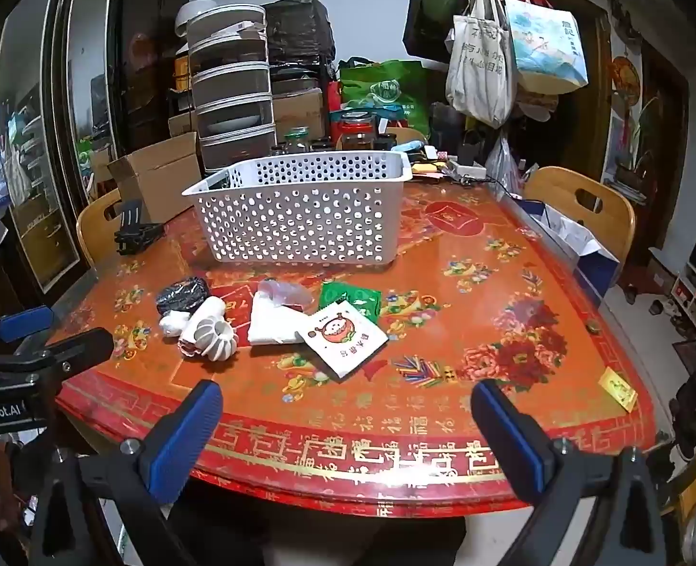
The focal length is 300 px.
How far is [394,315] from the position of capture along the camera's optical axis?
1.033 ft

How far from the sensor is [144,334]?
0.304 meters

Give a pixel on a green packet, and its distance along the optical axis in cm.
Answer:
(350, 300), 31.7 cm

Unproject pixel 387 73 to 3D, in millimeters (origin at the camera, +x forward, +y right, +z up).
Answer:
(1024, 171, 902)

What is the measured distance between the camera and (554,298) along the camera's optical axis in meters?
0.321

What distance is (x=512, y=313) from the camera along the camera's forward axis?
0.305 meters

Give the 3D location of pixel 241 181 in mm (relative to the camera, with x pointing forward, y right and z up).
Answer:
(502, -198, 190)

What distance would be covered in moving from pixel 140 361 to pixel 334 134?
1207 mm

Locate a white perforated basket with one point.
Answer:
(302, 211)

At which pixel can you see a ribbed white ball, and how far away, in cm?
[216,336], 24.4 cm

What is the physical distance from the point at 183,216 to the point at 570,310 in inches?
31.99

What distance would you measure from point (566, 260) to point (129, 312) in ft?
2.283

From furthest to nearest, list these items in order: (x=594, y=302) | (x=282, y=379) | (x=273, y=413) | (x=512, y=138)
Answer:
(x=512, y=138)
(x=594, y=302)
(x=282, y=379)
(x=273, y=413)

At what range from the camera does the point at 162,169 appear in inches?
22.60

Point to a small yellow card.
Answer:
(618, 389)

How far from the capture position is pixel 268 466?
183 mm

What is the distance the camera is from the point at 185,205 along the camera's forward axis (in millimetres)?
677

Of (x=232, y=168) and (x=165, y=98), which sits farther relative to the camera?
(x=165, y=98)

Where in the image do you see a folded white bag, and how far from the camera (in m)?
(274, 324), 0.273 m

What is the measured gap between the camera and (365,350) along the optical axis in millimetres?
261

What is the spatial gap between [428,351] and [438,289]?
10.3 centimetres

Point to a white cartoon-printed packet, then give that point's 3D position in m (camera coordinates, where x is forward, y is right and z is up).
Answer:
(343, 338), at (0.264, -0.004, -0.051)

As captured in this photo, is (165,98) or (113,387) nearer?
(113,387)
